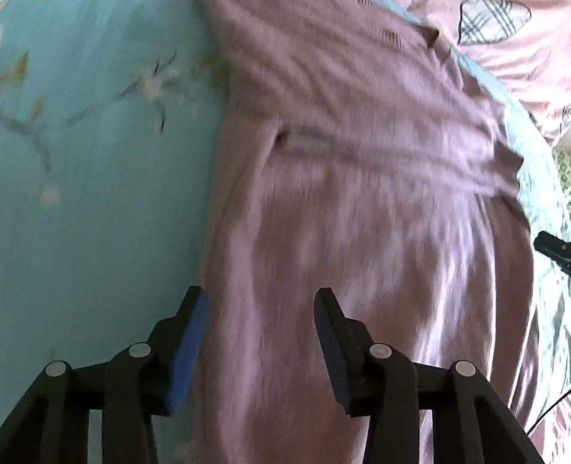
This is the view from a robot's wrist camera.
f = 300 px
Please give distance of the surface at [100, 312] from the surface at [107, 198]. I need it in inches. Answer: 2.6
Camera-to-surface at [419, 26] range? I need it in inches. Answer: 13.5
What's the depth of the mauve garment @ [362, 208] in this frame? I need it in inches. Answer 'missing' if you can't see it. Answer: 8.5
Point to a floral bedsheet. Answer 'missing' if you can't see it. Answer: [27, 232]
